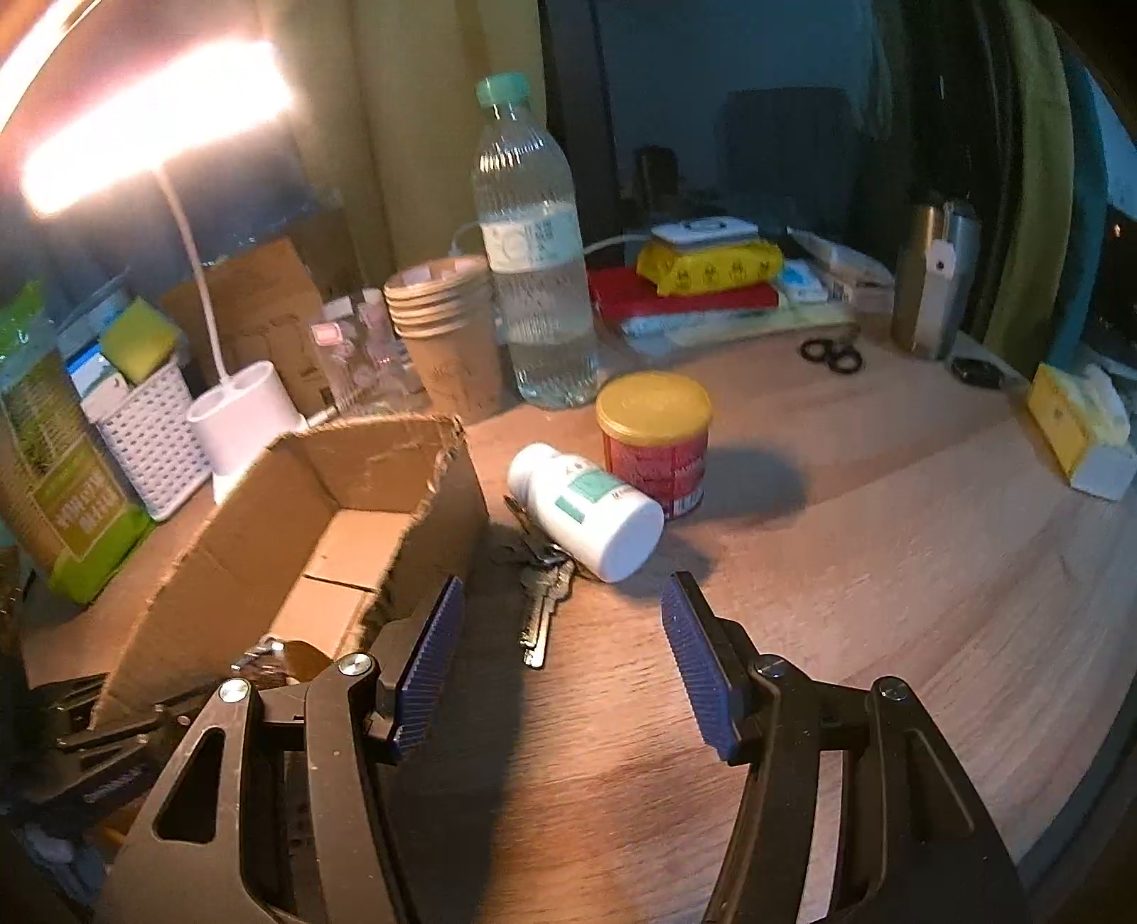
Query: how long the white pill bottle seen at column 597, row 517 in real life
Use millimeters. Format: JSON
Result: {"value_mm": 83}
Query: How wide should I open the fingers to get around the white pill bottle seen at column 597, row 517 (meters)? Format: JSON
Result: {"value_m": 0.039}
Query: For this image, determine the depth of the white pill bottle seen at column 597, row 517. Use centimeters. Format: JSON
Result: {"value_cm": 18.2}
